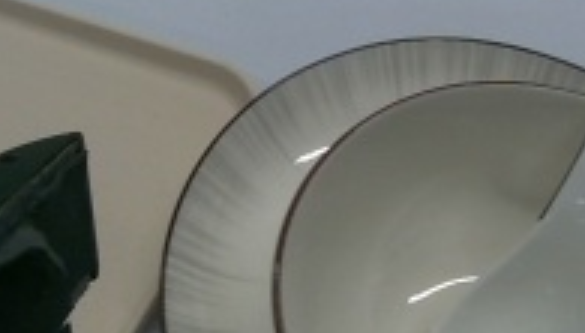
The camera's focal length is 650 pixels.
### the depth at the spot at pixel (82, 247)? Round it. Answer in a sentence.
I'd say 9 cm.

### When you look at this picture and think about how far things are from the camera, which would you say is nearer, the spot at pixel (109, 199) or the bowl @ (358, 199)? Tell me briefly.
Going with the bowl @ (358, 199).

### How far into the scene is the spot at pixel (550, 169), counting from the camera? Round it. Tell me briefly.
Close to 18 cm.

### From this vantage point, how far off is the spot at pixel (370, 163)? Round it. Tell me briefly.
About 17 cm.

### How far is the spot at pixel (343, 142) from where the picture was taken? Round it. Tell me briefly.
17 cm from the camera.

